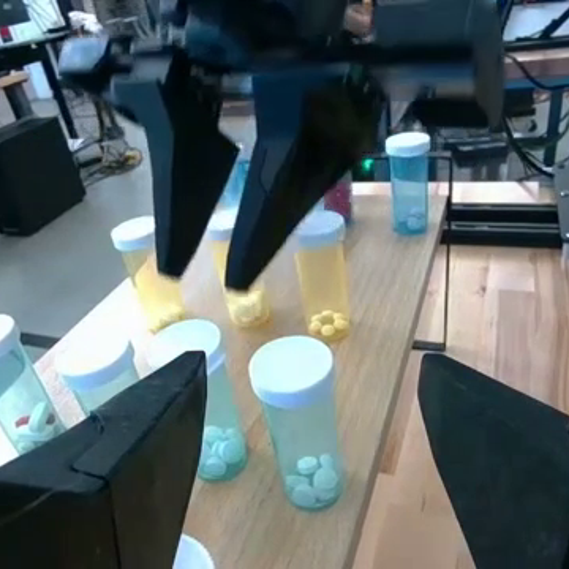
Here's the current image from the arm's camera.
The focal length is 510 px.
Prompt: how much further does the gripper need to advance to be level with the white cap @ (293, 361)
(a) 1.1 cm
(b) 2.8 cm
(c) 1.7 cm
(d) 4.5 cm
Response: (d)

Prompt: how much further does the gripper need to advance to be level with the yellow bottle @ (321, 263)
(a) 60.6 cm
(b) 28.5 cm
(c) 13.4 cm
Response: (c)

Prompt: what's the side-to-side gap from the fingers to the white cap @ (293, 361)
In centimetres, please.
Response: 0.5 cm left

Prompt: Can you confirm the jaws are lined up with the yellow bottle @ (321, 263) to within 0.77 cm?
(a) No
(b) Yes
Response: (a)

